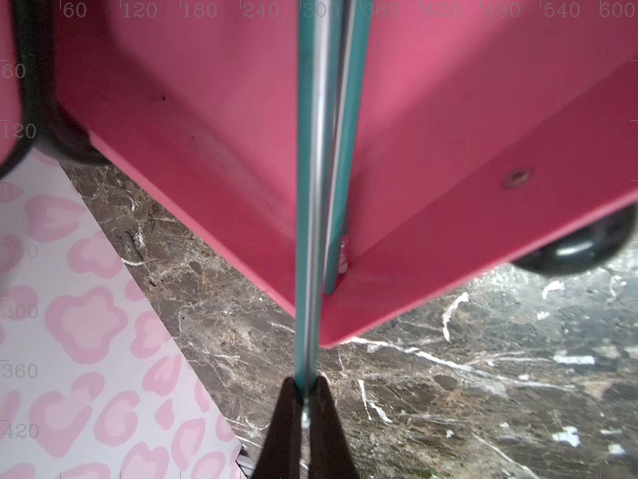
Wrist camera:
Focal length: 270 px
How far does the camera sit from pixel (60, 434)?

293 mm

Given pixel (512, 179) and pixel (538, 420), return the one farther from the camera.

pixel (538, 420)

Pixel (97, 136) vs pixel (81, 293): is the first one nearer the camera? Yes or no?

yes

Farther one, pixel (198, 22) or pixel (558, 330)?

pixel (558, 330)

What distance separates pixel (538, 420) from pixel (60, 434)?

474 mm

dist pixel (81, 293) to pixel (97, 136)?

338 mm

